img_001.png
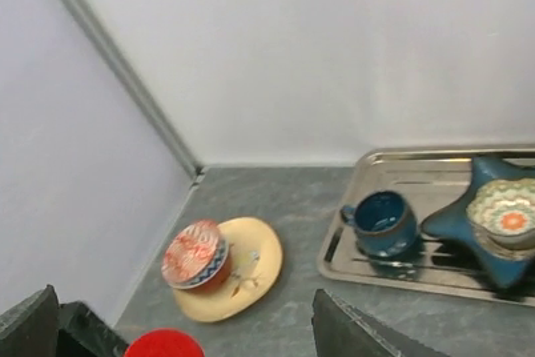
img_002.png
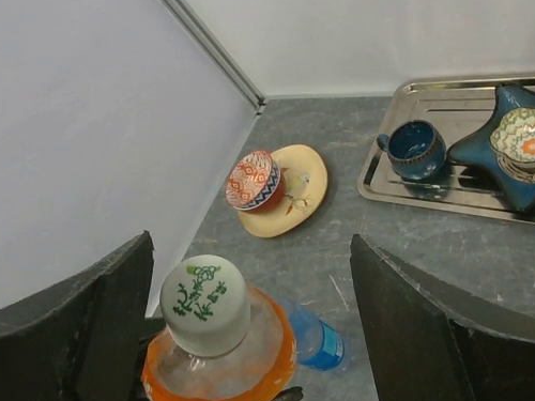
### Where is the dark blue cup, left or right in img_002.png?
Right.

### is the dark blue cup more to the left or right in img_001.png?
Right.

